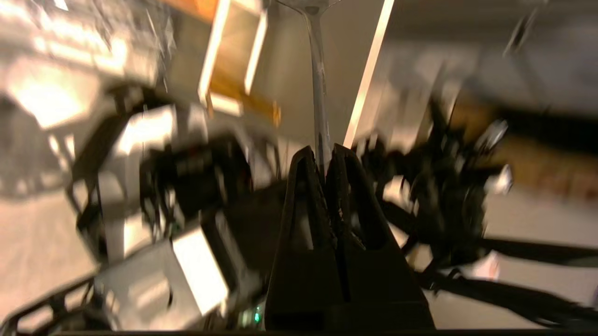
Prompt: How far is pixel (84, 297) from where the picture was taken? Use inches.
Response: 16.8

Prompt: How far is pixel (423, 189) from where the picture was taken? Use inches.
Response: 22.1

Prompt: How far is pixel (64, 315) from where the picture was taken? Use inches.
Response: 16.2

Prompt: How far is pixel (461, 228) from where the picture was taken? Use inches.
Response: 21.7

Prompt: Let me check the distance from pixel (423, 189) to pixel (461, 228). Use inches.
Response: 3.9

